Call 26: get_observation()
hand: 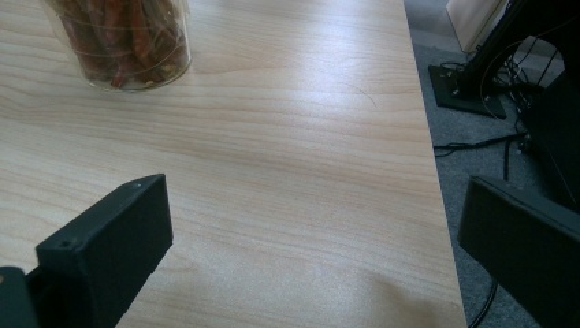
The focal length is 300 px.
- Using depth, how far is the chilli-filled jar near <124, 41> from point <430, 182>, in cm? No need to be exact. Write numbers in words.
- sixteen centimetres
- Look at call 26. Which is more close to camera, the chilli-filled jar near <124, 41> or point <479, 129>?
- the chilli-filled jar near <124, 41>
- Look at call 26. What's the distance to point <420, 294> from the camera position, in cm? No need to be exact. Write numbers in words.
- eleven centimetres
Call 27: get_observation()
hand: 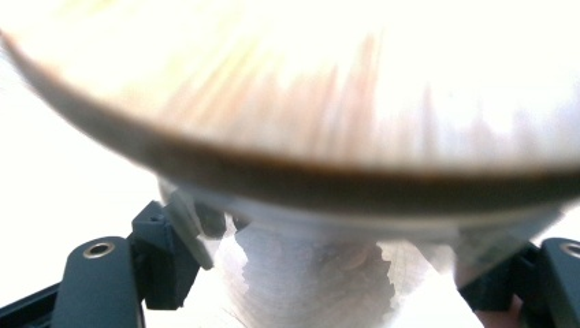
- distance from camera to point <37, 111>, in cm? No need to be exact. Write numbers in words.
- twenty-five centimetres
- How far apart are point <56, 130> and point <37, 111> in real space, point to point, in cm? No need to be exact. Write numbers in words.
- three centimetres
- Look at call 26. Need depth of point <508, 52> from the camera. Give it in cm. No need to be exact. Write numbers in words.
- one hundred fourteen centimetres
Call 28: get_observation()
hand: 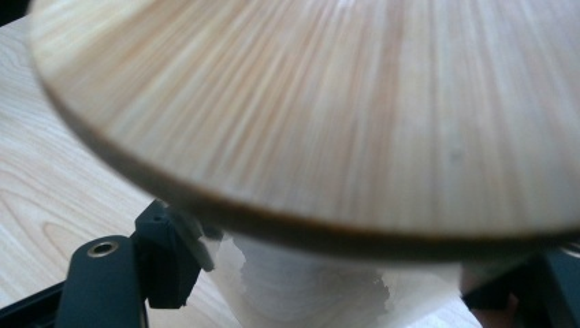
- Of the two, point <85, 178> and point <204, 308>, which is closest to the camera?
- point <204, 308>
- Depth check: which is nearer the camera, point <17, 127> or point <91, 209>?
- point <91, 209>
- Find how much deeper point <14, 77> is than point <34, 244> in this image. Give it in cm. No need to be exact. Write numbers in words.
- ten centimetres
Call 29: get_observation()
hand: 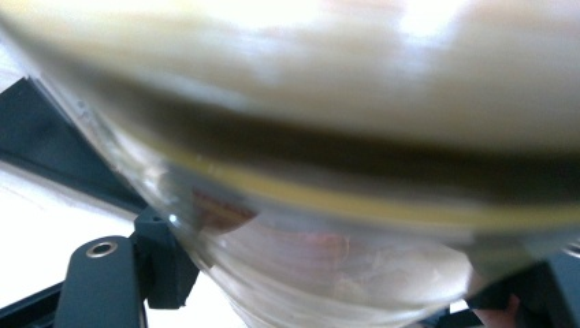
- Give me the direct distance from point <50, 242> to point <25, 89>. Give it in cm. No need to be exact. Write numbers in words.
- sixteen centimetres
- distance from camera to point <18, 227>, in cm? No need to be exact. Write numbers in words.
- twenty-one centimetres
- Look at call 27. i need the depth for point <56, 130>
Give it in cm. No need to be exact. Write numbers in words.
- twenty-four centimetres
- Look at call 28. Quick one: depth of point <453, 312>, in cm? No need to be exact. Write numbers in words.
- fifteen centimetres
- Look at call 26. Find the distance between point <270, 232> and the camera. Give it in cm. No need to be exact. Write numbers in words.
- twelve centimetres
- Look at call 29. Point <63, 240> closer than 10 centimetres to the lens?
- no
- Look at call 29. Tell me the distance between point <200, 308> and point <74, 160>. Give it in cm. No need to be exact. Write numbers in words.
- fifteen centimetres
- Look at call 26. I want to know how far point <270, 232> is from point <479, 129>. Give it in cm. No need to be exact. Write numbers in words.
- one hundred thirty-five centimetres
